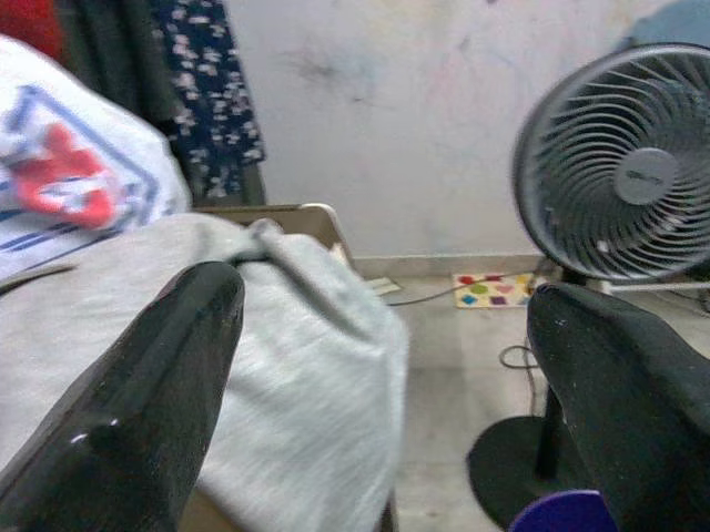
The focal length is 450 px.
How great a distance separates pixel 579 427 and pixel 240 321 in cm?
7.3

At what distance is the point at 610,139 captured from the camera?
0.490 m

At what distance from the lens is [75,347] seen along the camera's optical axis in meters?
0.185

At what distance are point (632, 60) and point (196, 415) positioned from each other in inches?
21.69

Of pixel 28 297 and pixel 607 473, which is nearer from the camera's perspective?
pixel 607 473

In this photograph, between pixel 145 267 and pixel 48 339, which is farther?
pixel 145 267

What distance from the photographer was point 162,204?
1.198 feet

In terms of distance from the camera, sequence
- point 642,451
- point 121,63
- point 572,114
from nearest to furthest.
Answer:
1. point 642,451
2. point 572,114
3. point 121,63

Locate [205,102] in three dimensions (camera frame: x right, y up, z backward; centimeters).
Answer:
(-31.2, 33.9, -93.7)

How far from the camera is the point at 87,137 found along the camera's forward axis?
0.314m

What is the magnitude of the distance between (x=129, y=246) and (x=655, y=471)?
0.248 metres

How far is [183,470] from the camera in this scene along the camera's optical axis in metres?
0.072

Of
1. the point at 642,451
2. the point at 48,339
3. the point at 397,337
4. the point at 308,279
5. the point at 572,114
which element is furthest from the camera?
the point at 572,114

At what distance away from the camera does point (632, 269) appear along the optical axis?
536 millimetres

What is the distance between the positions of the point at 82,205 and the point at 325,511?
8.74 inches

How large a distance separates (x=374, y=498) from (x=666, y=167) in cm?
46.4

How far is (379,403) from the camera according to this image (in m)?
0.266

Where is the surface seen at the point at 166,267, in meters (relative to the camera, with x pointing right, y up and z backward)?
(-0.097, -0.001, -0.232)

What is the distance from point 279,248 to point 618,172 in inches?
16.01

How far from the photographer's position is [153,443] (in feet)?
0.201

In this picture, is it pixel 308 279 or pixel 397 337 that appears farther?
pixel 397 337

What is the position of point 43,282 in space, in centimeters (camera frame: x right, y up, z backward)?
(-14.6, -0.7, -21.2)

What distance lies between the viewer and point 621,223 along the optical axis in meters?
0.523
